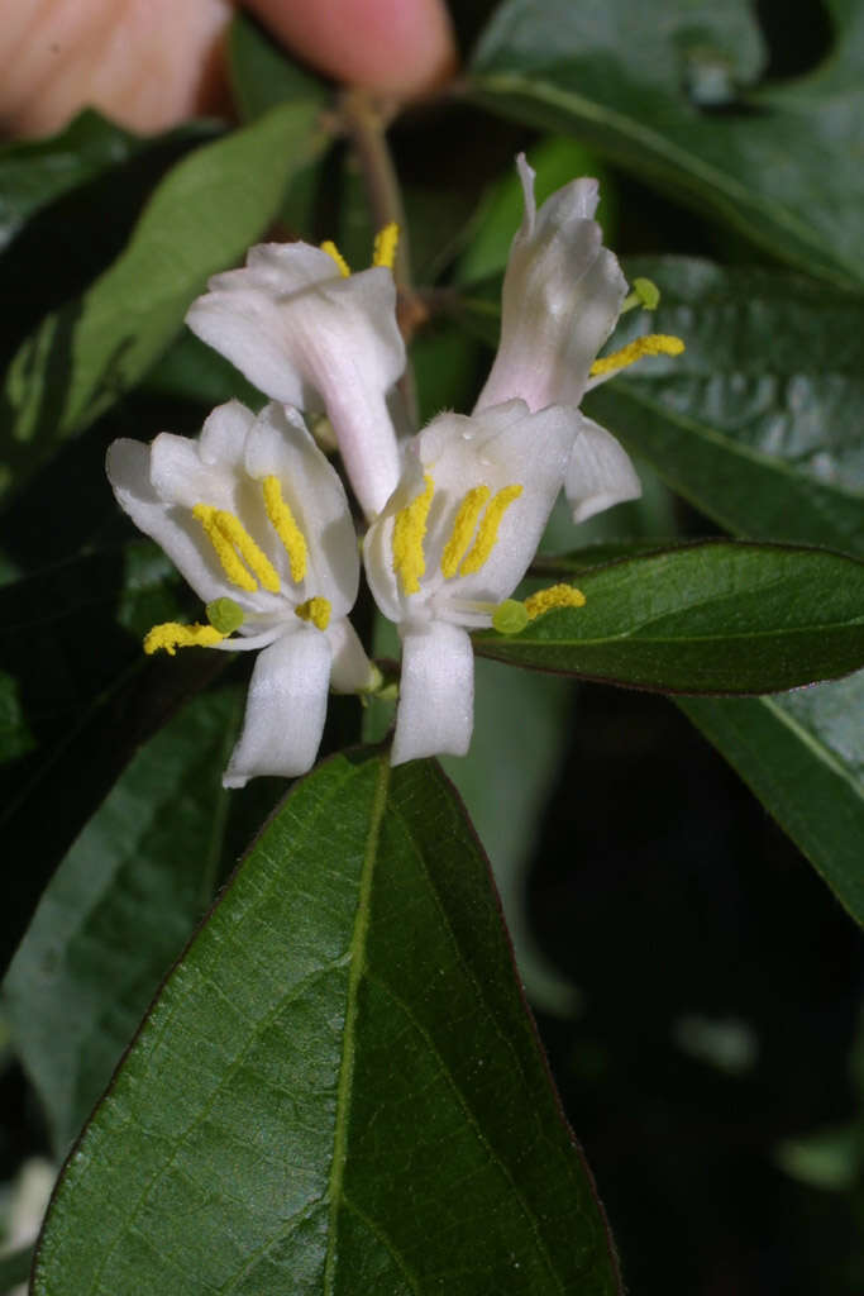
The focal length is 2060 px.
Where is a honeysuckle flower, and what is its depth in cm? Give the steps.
Location: (257, 567)
Edge pixels: (210, 417), (311, 763)
Apparent size = √((311 - 210)² + (763 - 417)²) = 360 px
Physical size ≈ 1.9 cm
Depth = focal length · physical size / apparent size = 2060 · 1.9 / 360 = 10.9 cm
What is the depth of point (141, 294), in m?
0.13
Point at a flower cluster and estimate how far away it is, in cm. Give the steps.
Location: (402, 489)
Edge pixels: (227, 785), (595, 182)
Apparent size = √((595 - 227)² + (785 - 182)²) = 706 px
Physical size ≈ 3.7 cm
Depth = focal length · physical size / apparent size = 2060 · 3.7 / 706 = 10.8 cm
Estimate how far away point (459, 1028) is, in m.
0.10
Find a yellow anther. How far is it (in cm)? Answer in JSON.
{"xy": [413, 538], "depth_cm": 10.5}
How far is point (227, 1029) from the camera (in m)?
0.10
